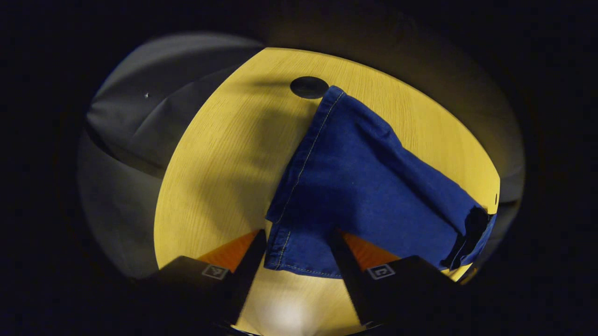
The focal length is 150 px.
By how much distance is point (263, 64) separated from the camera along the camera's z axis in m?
0.181

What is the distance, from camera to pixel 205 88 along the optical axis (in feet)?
0.619

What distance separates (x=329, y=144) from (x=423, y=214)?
16.0 centimetres

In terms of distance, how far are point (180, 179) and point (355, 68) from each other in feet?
1.043

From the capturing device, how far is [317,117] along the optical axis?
0.518 feet

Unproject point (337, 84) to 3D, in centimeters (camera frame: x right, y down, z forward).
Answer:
(4.9, -13.8, 17.4)

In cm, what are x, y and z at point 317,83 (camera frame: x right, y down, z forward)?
(2.1, -13.6, 17.4)

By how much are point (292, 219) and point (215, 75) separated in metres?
0.308

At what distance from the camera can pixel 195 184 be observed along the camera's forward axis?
14.2 cm

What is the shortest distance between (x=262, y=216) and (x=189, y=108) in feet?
0.781

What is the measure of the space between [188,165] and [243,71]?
183mm

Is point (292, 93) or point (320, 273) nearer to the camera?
point (320, 273)

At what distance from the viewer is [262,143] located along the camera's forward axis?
0.508ft

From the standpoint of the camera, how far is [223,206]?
0.139 meters

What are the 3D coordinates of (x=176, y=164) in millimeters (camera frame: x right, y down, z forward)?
(-164, -10, 145)

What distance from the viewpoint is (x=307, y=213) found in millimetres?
142

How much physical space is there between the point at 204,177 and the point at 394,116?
0.255m

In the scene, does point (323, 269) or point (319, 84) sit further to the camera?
point (319, 84)

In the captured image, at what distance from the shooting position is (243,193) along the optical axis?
14.3 cm

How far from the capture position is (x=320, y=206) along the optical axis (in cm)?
14.3
